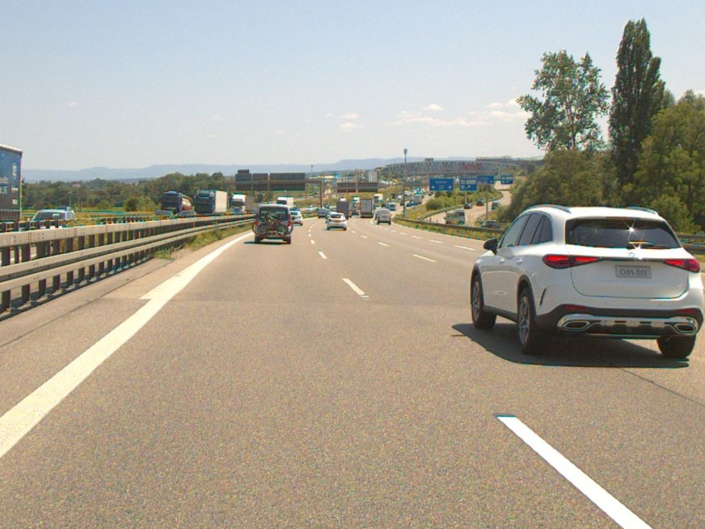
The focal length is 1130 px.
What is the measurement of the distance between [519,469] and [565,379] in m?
4.12

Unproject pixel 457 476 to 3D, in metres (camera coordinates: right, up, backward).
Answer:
(0.61, -1.18, -6.73)

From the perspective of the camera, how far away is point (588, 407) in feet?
30.9

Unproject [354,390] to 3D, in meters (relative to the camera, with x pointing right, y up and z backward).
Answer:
(0.02, -1.03, -9.84)

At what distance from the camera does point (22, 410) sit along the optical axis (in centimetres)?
855

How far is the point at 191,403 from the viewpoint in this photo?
354 inches

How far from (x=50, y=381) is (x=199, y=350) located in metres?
2.66

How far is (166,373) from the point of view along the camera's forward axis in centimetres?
1060

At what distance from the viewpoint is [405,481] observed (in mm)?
6541

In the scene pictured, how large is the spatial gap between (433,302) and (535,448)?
12427 millimetres

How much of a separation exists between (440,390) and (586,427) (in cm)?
181

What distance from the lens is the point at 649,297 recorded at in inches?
432

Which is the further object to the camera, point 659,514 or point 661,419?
point 661,419

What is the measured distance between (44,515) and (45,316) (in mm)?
10644

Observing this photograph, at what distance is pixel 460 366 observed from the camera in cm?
1159

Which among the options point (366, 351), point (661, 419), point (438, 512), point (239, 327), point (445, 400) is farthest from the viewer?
point (239, 327)

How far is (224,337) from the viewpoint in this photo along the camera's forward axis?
45.1 ft

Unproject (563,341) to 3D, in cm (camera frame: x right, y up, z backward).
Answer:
(214, -74, -1173)

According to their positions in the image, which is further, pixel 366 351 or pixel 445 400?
pixel 366 351

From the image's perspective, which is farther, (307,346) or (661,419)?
(307,346)

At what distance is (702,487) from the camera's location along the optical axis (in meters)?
6.75

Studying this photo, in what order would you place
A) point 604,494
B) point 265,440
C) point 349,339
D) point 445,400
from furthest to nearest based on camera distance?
point 349,339 → point 445,400 → point 265,440 → point 604,494

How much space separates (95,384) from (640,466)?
487cm
